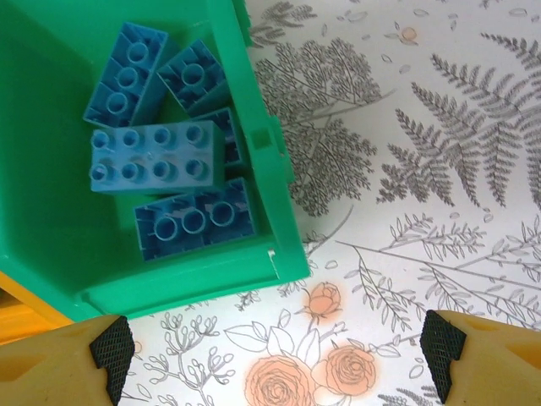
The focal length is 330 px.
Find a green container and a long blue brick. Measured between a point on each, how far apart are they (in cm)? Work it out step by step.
Green container: pixel (68, 237), depth ≈ 15.9 cm
Long blue brick: pixel (177, 156), depth ≈ 15.6 cm
Gap in the image plane ≈ 6.7 cm
Depth gap = 15.9 − 15.6 = 0.3 cm
Straight-line distance = √(gap in the image plane² + depth gap²) = √(6.7² + 0.3²) = 6.7 cm
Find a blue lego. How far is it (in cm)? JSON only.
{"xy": [130, 92], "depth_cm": 19.2}
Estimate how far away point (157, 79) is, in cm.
19.1
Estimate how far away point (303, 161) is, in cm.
19.4
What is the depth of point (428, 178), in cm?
18.2
